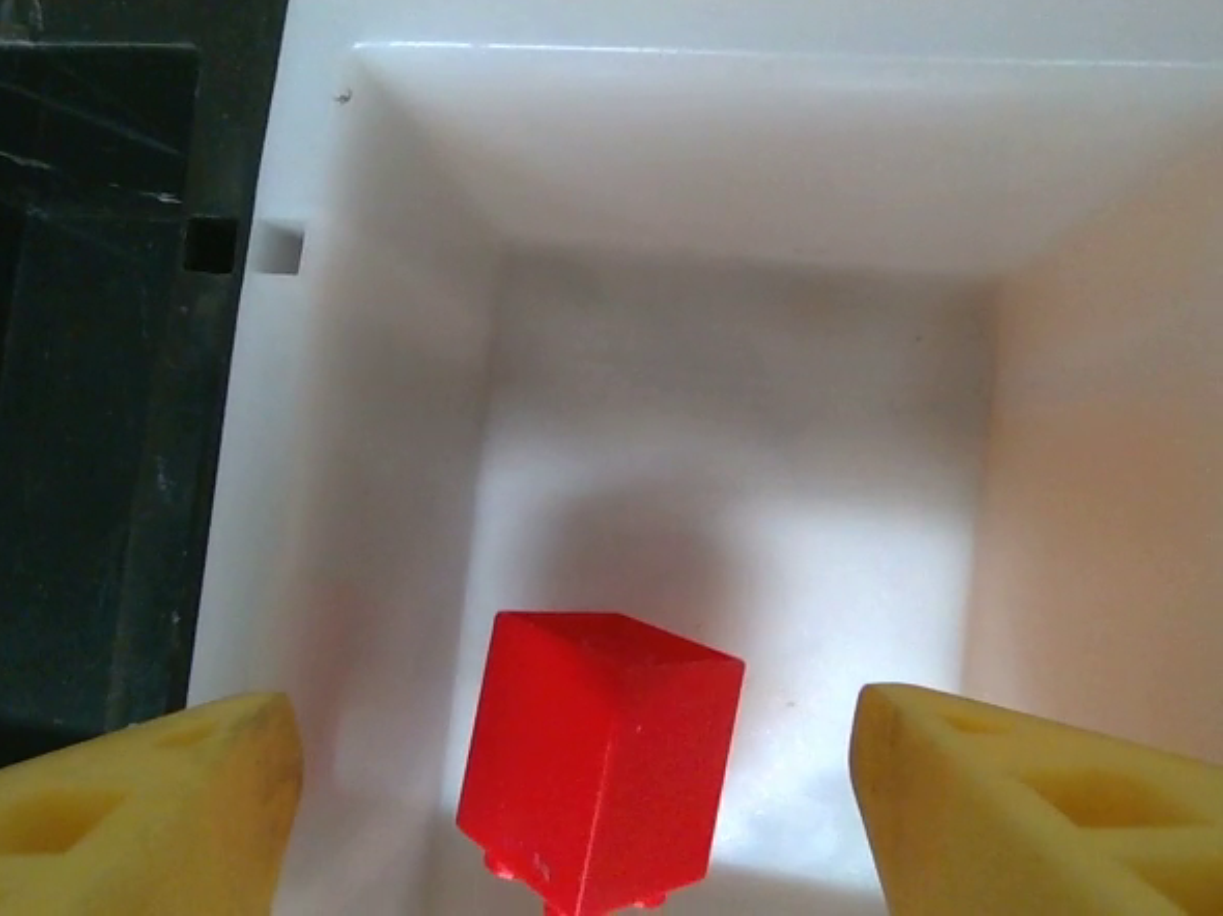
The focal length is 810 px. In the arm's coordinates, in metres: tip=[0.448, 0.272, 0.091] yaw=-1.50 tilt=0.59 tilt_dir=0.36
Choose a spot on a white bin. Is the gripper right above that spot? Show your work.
White bin: pixel (774, 324)
Where the gripper would land: (606, 684)
Offset right in the image ≈ 0.029 m
Offset up in the image ≈ 0.061 m
Image right, in the arm's axes = (cos(yaw), sin(yaw)) = (cos(-1.50), sin(-1.50)) = (0.071, -0.997)
Image up, in the arm's axes = (-sin(yaw), cos(yaw)) = (0.997, 0.071)
Move = offset right × image right + offset up × image up = 0.029 × (0.071, -0.997) + 0.061 × (0.997, 0.071) = (0.063, -0.025) m
Target = tip + move = (0.448, 0.272) + (0.063, -0.025) = (0.511, 0.247) m
Length of the move = √(0.063² + (-0.025)²) = 0.068 m
Lined up (within 0.02 m)? 0.068 ≥ 0.02, so no
